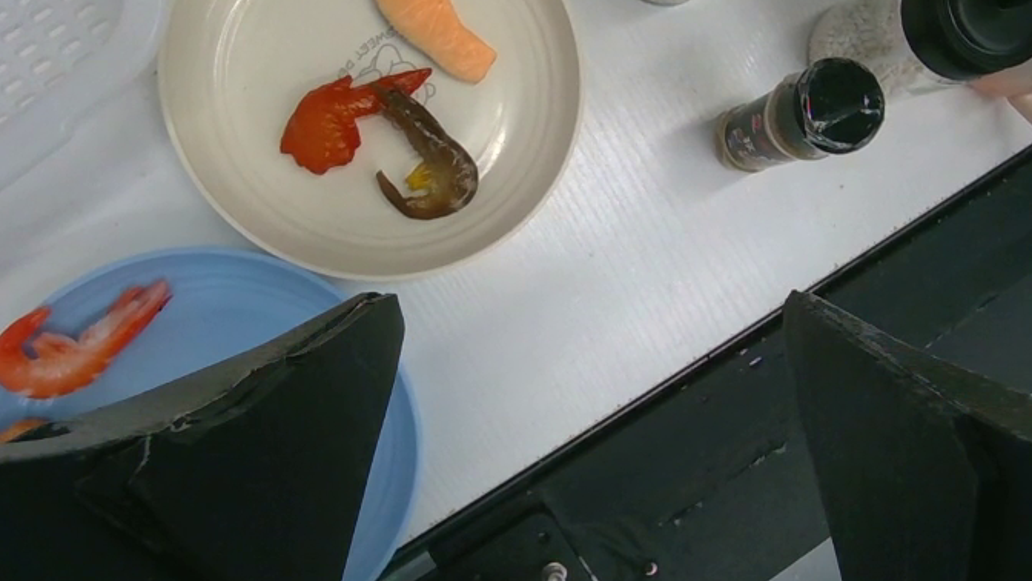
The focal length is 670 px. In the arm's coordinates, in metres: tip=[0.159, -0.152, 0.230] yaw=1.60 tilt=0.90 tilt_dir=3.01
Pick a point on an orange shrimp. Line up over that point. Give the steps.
Orange shrimp: pixel (46, 374)
Going straight down, the gripper lands at: (515, 264)
Gap right in the picture: about -0.213 m
Gap up in the picture: about -0.047 m
Picture right, in the arm's axes = (cos(yaw), sin(yaw)) = (cos(1.60), sin(1.60)) = (-0.029, 1.000)
Picture up, in the arm's axes = (-sin(yaw), cos(yaw)) = (-1.000, -0.029)
Move = gap right * picture right + gap up * picture up = -0.213 * (-0.029, 1.000) + (-0.047) * (-1.000, -0.029) = (0.053, -0.212) m
New position = tip + move = (0.159, -0.152) + (0.053, -0.212) = (0.212, -0.364) m
Distance to move = sqrt(0.053^2 + (-0.212)^2) = 0.219 m
Lined up before the move (within 0.02 m)? 0.219 >= 0.02, so no
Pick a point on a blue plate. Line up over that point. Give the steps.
Blue plate: pixel (244, 295)
Going straight down, the gripper lands at: (515, 264)
Gap right in the picture: about -0.134 m
Gap up in the picture: about -0.014 m
Picture right, in the arm's axes = (cos(yaw), sin(yaw)) = (cos(1.60), sin(1.60)) = (-0.029, 1.000)
Picture up, in the arm's axes = (-sin(yaw), cos(yaw)) = (-1.000, -0.029)
Move = gap right * picture right + gap up * picture up = -0.134 * (-0.029, 1.000) + (-0.014) * (-1.000, -0.029) = (0.018, -0.134) m
New position = tip + move = (0.159, -0.152) + (0.018, -0.134) = (0.177, -0.286) m
Distance to move = sqrt(0.018^2 + (-0.134)^2) = 0.135 m
Lined up before the move (within 0.02 m)? 0.135 >= 0.02, so no
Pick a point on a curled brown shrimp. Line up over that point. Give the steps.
Curled brown shrimp: pixel (444, 177)
Going straight down, the gripper lands at: (515, 264)
Gap right in the picture: about -0.038 m
Gap up in the picture: about 0.045 m
Picture right, in the arm's axes = (cos(yaw), sin(yaw)) = (cos(1.60), sin(1.60)) = (-0.029, 1.000)
Picture up, in the arm's axes = (-sin(yaw), cos(yaw)) = (-1.000, -0.029)
Move = gap right * picture right + gap up * picture up = -0.038 * (-0.029, 1.000) + 0.045 * (-1.000, -0.029) = (-0.044, -0.039) m
New position = tip + move = (0.159, -0.152) + (-0.044, -0.039) = (0.115, -0.191) m
Distance to move = sqrt((-0.044)^2 + (-0.039)^2) = 0.059 m
Lined up before the move (within 0.02 m)? 0.059 >= 0.02, so no
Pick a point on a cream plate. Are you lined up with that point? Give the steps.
Cream plate: pixel (277, 20)
Going straight down, the gripper lands at: (515, 264)
Gap right in the picture: about -0.119 m
Gap up in the picture: about 0.123 m
Picture right, in the arm's axes = (cos(yaw), sin(yaw)) = (cos(1.60), sin(1.60)) = (-0.029, 1.000)
Picture up, in the arm's axes = (-sin(yaw), cos(yaw)) = (-1.000, -0.029)
Move = gap right * picture right + gap up * picture up = -0.119 * (-0.029, 1.000) + 0.123 * (-1.000, -0.029) = (-0.120, -0.123) m
New position = tip + move = (0.159, -0.152) + (-0.120, -0.123) = (0.039, -0.275) m
Distance to move = sqrt((-0.120)^2 + (-0.123)^2) = 0.172 m
Lined up (within 0.02 m)? 0.172 >= 0.02, so no
